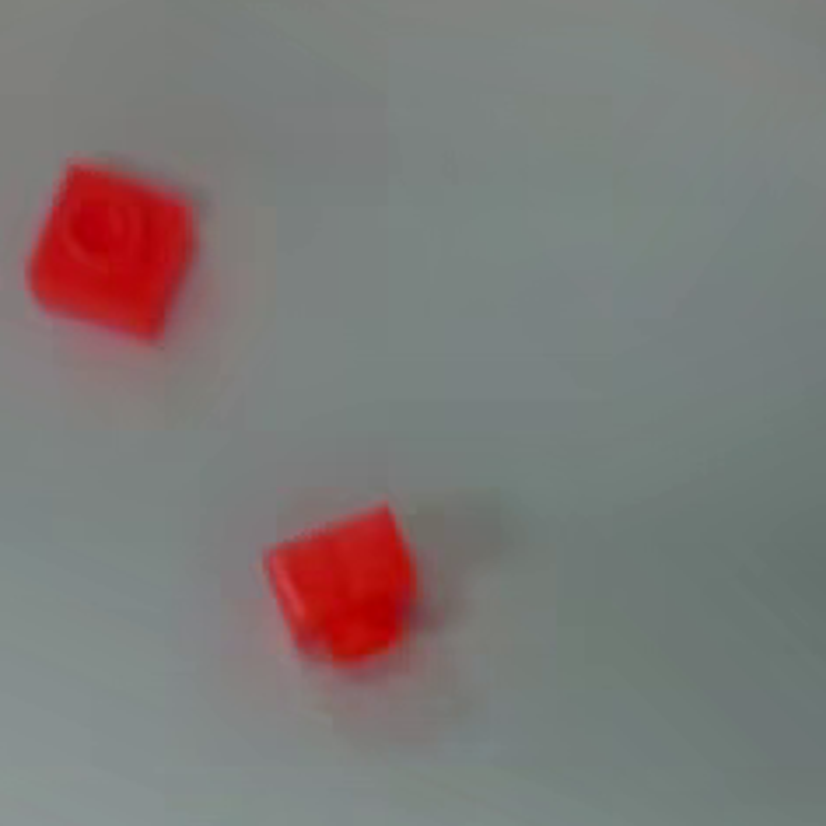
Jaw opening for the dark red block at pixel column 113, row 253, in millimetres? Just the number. 17
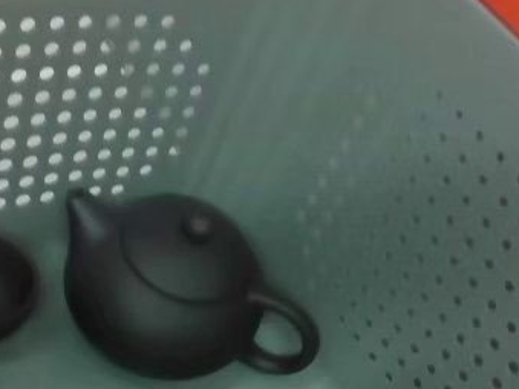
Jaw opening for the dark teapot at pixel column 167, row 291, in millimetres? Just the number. 82
